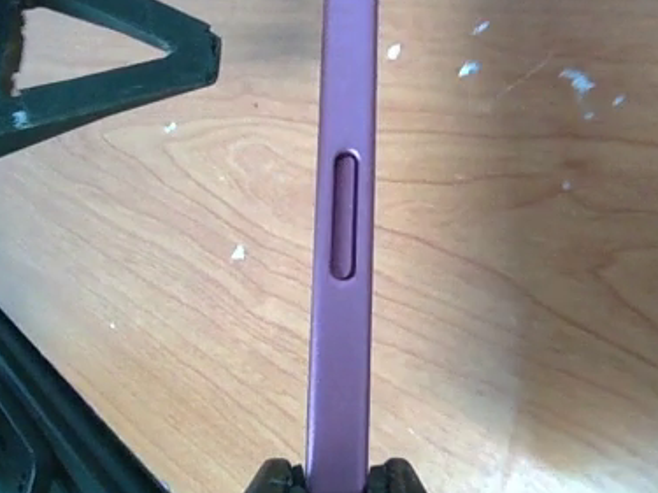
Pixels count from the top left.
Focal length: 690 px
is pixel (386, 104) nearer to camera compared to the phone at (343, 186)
No.
